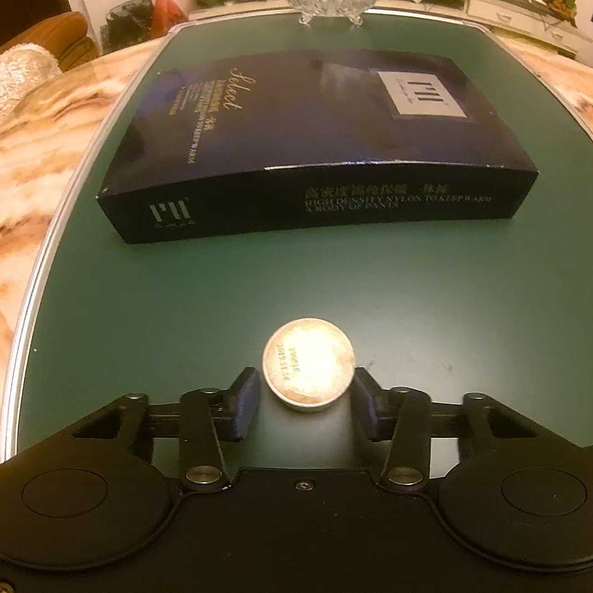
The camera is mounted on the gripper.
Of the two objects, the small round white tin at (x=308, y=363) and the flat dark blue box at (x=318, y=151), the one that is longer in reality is the flat dark blue box.
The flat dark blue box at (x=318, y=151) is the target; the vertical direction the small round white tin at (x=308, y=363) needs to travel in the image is up.
